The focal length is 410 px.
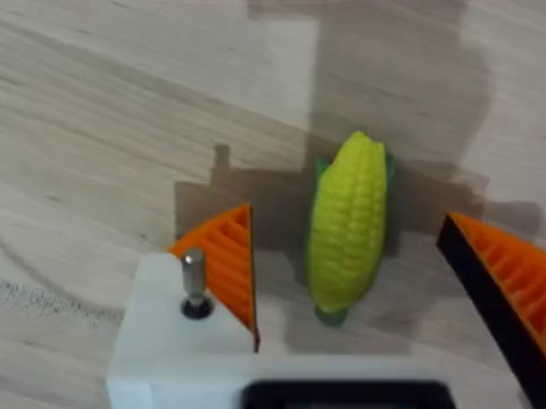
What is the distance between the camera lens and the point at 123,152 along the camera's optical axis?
0.20 meters

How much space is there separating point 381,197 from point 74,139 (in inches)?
5.74

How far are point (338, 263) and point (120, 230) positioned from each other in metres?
0.12

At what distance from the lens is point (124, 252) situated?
22.1cm

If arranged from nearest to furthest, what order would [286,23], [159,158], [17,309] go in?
[286,23], [159,158], [17,309]

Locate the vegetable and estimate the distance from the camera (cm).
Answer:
(347, 227), 18.0 cm

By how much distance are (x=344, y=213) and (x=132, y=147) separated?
0.343 feet

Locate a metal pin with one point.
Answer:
[192,283]

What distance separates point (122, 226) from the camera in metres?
0.21

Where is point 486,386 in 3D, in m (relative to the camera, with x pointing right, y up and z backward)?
(0.129, -0.111, -0.257)

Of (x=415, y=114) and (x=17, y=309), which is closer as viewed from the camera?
(x=415, y=114)

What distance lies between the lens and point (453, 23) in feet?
0.58

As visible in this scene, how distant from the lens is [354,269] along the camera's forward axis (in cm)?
18.5

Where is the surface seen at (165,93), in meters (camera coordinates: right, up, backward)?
(-0.049, 0.051, -0.187)

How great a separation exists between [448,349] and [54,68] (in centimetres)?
25.6

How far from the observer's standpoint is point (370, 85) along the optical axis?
0.19m

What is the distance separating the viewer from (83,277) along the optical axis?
0.747 ft

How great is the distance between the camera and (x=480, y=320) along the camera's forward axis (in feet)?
0.78

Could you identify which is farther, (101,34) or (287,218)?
(287,218)
